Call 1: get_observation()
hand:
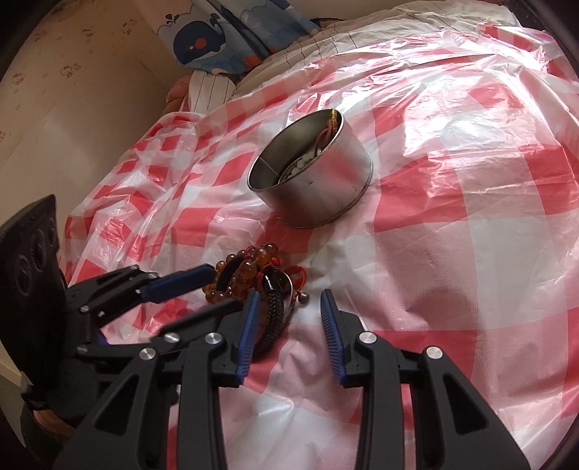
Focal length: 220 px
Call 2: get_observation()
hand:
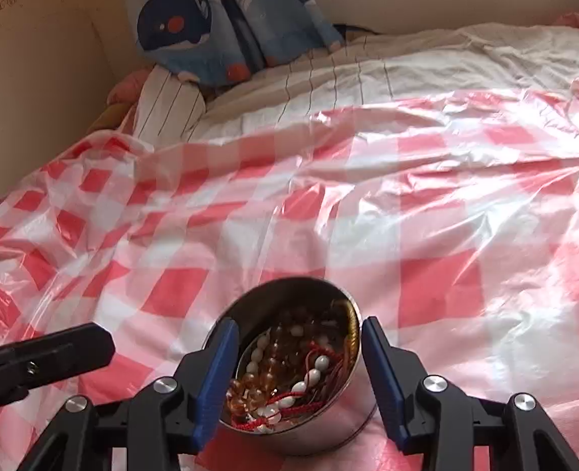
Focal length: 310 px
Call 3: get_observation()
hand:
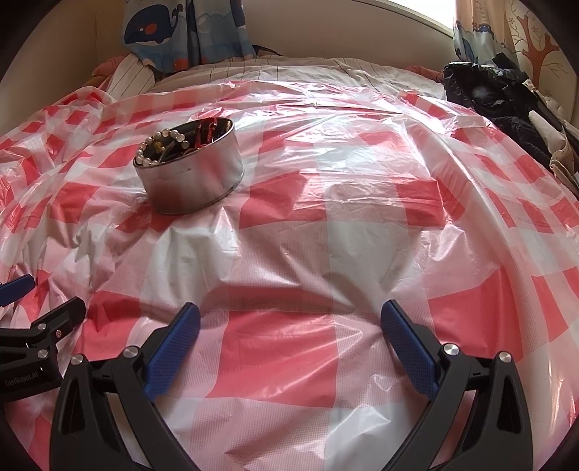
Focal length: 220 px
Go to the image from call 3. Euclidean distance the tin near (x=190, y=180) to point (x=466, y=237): 193 mm
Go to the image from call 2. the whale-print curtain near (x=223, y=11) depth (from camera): 660 mm
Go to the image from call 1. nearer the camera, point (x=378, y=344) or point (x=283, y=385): point (x=378, y=344)
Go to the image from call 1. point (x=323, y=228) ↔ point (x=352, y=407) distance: 123 mm
